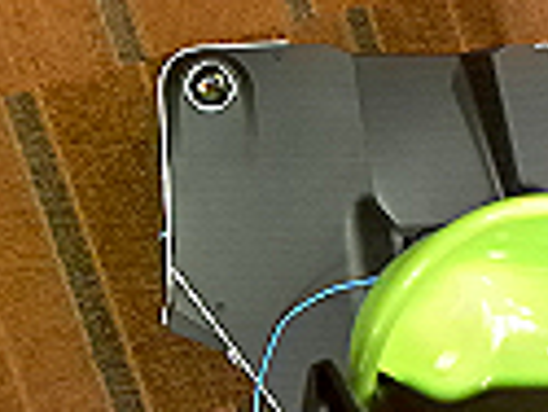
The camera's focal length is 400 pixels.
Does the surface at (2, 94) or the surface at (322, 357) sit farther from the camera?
surface at (2, 94)
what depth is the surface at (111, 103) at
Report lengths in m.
0.688
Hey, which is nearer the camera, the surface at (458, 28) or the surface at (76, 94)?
surface at (76, 94)
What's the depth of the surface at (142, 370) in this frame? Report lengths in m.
0.684
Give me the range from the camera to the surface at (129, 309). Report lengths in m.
0.683
